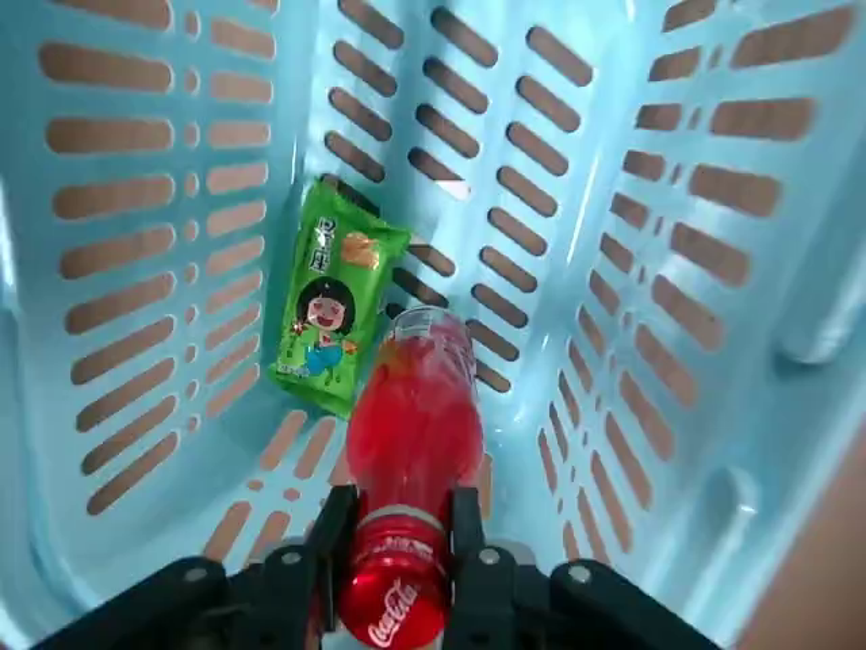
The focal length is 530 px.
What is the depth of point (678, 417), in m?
0.16
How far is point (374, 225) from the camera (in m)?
0.27
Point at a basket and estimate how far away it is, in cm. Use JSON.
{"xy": [624, 182], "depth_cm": 24.8}
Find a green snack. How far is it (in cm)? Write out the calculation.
Position in the image: (347, 249)
Edges: (290, 285), (376, 314)
Apparent size = sqrt((376 - 290)^2 + (314 - 285)^2) = 91 px
Actual size: about 4.8 cm
Distance = focal length * actual size / apparent size = 530 * 4.8 / 91 = 28.0 cm
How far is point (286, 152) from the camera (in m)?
0.27
